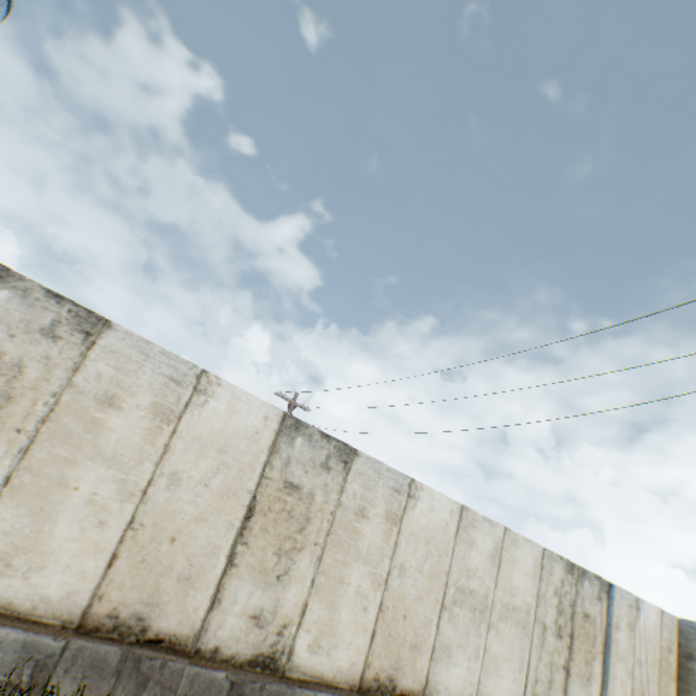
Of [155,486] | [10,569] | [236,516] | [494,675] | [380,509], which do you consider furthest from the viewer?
[494,675]

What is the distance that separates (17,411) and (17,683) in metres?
2.46

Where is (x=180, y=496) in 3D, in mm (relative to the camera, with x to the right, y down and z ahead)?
(-1922, 1713, 5109)

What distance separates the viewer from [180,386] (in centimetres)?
535

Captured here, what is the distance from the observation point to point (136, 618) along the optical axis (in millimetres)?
4627

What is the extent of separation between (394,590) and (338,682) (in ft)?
4.55

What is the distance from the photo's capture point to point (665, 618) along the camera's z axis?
428 inches

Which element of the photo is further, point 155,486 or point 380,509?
point 380,509

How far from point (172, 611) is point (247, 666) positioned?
1.18m

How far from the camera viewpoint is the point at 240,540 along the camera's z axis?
540 cm

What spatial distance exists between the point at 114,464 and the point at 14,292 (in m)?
2.03

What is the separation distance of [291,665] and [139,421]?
353cm

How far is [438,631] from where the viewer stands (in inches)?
270

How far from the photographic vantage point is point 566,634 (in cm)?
861

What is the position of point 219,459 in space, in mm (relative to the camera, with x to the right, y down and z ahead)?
(-1574, 1369, 5444)

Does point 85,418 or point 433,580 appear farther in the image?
point 433,580

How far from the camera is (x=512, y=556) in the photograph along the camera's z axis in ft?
26.7

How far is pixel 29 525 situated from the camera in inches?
168

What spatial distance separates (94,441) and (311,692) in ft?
13.3

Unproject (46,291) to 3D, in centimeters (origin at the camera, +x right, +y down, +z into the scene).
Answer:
(-319, -59, 475)

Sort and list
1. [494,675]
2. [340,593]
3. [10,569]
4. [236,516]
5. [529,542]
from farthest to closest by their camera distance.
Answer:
1. [529,542]
2. [494,675]
3. [340,593]
4. [236,516]
5. [10,569]

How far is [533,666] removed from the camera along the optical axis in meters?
7.93

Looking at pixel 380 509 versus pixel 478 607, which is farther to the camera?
pixel 478 607
